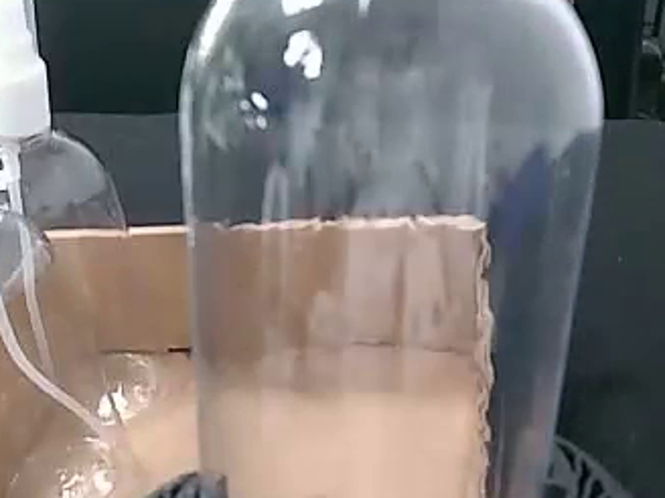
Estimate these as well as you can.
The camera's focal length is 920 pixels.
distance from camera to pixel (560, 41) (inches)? 3.5
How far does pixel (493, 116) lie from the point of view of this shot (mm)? 86
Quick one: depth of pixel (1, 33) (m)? 0.260
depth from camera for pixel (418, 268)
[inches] 3.5
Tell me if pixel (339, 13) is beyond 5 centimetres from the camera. yes
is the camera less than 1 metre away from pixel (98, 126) yes
